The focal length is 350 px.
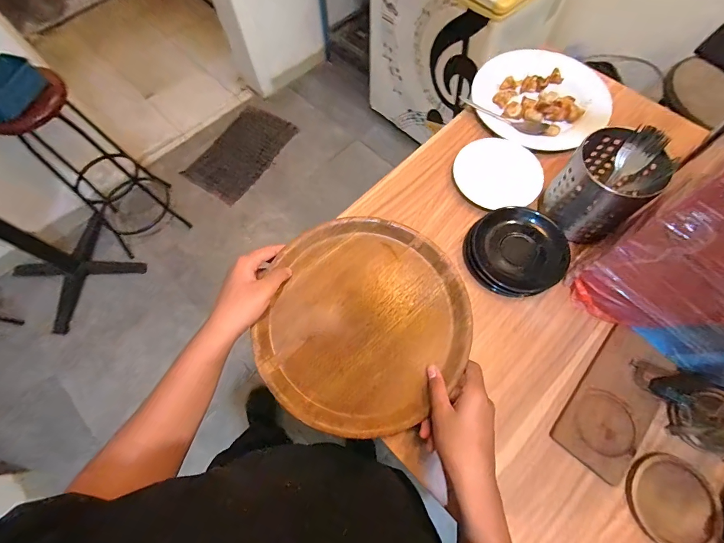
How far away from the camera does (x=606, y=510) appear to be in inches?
16.51

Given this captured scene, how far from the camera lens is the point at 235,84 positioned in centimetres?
200.2

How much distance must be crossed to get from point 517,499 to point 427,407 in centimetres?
15.8

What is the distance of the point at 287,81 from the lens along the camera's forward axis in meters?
2.069

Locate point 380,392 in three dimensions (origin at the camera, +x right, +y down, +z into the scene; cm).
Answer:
(2.4, 16.0, 45.7)

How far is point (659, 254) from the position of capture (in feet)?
1.299

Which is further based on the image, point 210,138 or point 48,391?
point 210,138

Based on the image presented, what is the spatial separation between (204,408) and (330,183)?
4.993 feet

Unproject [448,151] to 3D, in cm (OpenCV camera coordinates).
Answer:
(15.9, -22.1, 63.5)

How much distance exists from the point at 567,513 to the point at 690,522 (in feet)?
0.451

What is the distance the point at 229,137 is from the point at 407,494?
6.510 ft

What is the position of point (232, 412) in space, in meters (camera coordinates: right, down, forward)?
(-0.514, 0.559, 1.371)

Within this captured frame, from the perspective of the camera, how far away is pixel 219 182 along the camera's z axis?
1.855m

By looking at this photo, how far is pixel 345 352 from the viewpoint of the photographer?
0.473 meters

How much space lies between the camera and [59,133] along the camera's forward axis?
4.208ft

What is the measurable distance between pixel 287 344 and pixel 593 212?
18.77 inches

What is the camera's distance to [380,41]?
1532mm

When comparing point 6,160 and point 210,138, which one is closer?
point 6,160

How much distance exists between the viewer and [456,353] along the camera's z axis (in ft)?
1.524

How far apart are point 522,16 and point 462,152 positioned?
90.0cm

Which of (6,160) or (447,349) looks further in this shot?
(6,160)

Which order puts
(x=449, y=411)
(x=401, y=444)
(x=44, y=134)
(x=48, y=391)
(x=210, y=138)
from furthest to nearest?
1. (x=210, y=138)
2. (x=48, y=391)
3. (x=44, y=134)
4. (x=401, y=444)
5. (x=449, y=411)

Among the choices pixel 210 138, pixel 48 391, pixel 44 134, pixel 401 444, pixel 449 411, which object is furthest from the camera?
pixel 210 138
